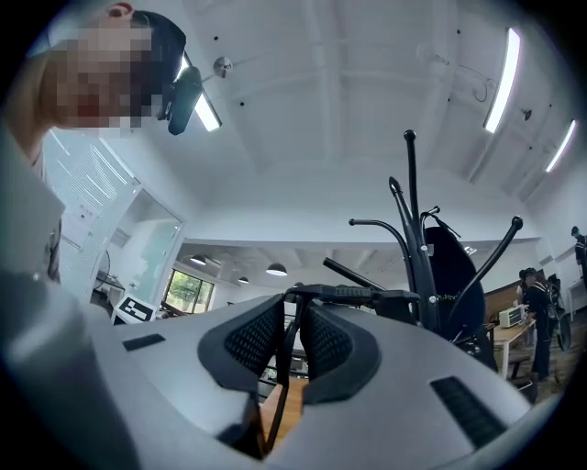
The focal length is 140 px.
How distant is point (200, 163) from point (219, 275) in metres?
4.407

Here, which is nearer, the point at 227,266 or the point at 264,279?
the point at 227,266

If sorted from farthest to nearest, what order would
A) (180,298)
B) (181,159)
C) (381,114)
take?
(180,298)
(181,159)
(381,114)

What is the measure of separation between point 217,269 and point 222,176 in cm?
368.0

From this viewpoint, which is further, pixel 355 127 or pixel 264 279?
pixel 264 279

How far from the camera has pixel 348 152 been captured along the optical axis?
6.765 feet

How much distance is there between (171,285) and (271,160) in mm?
5597

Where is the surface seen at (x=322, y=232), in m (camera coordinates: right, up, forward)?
(0.339, -0.009, 1.632)

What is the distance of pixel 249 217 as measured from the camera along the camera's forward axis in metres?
2.030

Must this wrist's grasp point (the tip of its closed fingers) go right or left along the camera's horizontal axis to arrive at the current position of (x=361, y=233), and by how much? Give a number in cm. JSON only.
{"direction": "right", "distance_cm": 79.2}

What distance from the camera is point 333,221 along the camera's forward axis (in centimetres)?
167.1

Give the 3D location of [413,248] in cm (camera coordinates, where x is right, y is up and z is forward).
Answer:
(21.6, -3.0, 20.5)

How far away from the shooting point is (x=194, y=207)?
2245 mm

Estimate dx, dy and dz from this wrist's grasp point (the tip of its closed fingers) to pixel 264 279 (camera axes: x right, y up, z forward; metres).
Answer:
(-1.329, -2.117, 5.956)

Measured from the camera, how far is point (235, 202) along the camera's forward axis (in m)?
2.281

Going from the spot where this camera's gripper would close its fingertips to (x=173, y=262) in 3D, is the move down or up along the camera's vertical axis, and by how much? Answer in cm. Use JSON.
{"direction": "down", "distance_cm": 45.6}

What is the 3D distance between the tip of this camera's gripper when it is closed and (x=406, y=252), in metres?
0.246

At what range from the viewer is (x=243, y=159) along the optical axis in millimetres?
2173

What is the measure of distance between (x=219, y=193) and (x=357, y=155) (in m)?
2.646

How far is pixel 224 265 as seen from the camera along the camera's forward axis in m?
4.996

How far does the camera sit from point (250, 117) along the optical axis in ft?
5.626

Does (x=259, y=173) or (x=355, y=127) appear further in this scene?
(x=259, y=173)

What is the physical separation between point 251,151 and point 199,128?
3.089 ft

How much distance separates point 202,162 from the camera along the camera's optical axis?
2.170 meters

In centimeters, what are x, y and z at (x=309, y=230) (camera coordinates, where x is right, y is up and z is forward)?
(19.1, 1.3, 168.3)

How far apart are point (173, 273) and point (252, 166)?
501.6cm

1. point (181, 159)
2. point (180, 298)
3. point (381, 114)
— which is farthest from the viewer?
point (180, 298)
